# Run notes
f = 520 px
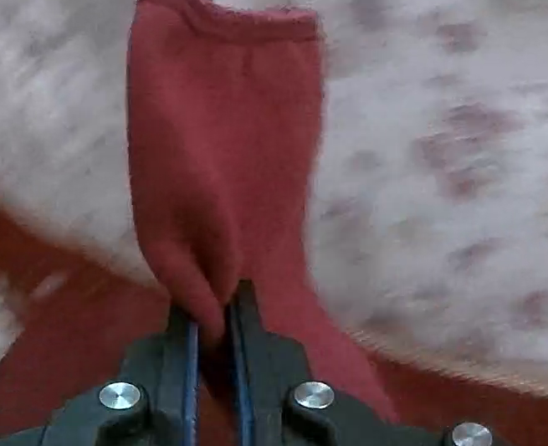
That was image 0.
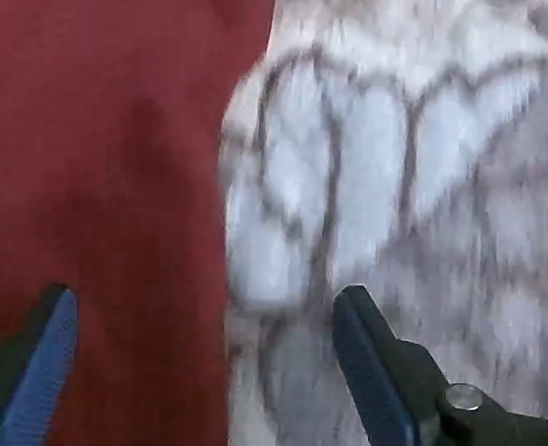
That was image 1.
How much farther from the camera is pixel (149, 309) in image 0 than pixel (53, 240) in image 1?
33.0 centimeters
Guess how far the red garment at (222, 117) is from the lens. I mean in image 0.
Approx. 11.7 centimeters
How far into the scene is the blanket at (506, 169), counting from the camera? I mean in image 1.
Approx. 14.8 centimeters
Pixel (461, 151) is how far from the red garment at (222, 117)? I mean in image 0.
Approx. 24.5 centimeters
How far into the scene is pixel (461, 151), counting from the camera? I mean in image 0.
Approx. 32.0 centimeters
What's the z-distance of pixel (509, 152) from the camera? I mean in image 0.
Approx. 30.6 centimeters
